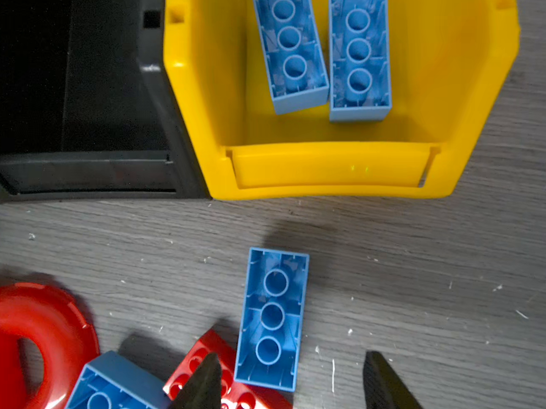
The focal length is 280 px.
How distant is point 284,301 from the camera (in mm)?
151

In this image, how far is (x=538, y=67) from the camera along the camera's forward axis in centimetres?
15.7

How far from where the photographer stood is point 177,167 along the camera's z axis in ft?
0.456

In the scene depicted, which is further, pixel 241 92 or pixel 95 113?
pixel 95 113

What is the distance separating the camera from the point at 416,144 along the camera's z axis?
0.123 meters

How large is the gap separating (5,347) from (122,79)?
165 mm

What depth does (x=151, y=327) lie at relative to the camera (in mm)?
181

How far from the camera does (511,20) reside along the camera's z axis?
0.090m

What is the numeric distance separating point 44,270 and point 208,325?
0.112m

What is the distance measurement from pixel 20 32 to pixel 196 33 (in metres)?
0.127

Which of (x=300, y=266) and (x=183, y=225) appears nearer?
(x=300, y=266)

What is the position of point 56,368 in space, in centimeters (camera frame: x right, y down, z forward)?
(-12.2, 8.8, 17.3)

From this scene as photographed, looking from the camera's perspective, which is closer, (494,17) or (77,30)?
(494,17)

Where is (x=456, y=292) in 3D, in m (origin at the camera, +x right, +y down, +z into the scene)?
(0.105, 0.048, 0.155)

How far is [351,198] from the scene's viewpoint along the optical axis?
0.169 metres

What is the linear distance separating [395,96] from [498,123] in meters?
0.063

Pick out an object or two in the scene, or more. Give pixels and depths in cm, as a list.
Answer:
- upside-down blue brick (273,319): 15.1 cm

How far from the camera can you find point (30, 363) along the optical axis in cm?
19.0
